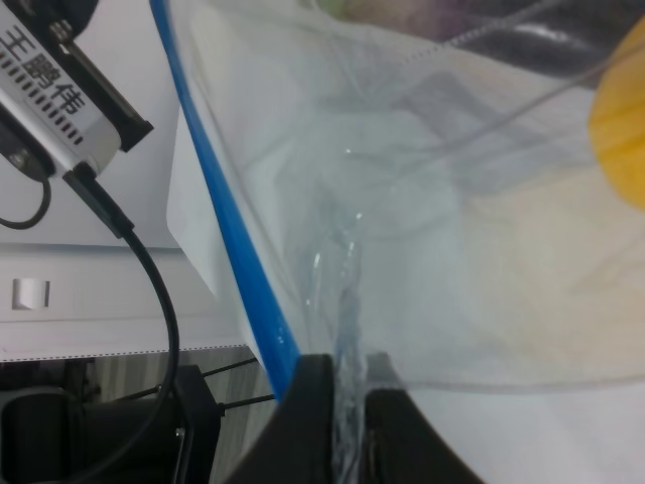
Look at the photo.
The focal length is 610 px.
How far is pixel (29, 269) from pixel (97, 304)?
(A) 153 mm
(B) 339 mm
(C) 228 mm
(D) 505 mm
A
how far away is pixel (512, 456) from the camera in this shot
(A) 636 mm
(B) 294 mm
B
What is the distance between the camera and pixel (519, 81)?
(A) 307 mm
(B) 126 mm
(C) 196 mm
A
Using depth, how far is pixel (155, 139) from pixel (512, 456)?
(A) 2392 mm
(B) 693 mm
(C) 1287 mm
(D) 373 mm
B
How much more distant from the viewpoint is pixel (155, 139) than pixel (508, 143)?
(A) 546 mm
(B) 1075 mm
A
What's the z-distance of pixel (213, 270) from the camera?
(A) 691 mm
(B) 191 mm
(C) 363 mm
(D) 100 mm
A
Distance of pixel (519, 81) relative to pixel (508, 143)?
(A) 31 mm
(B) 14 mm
A
